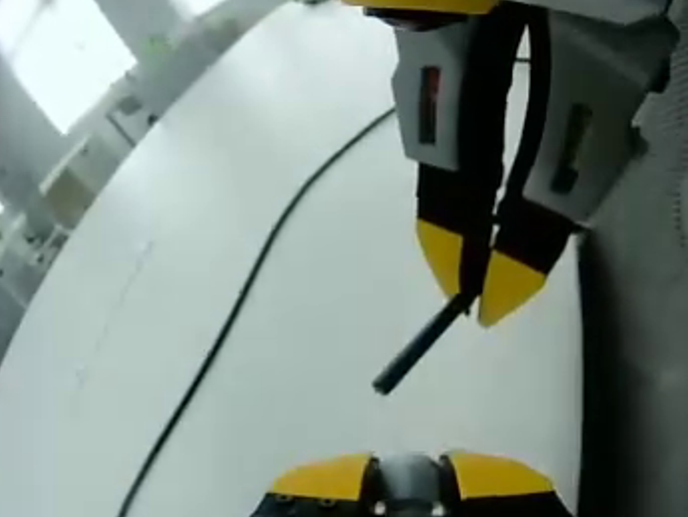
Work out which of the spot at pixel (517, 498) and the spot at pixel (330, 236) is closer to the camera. spot at pixel (517, 498)
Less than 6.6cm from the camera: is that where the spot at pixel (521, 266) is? No.
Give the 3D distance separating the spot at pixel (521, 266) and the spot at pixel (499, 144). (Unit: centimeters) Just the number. 4.3
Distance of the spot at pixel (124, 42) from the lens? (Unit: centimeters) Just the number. 260.3
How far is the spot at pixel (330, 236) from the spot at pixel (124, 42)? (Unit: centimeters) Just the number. 322.5
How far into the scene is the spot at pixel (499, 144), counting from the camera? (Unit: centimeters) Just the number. 13.4
